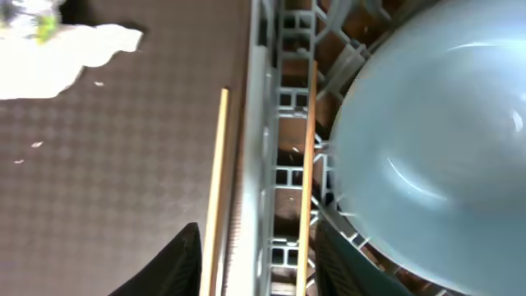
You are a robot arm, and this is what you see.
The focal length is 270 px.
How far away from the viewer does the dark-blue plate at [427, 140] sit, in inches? 8.8 inches
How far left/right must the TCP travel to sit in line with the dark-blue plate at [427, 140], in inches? 5.5 inches right
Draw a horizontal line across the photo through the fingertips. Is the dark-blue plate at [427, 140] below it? no
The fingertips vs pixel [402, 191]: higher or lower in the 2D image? lower
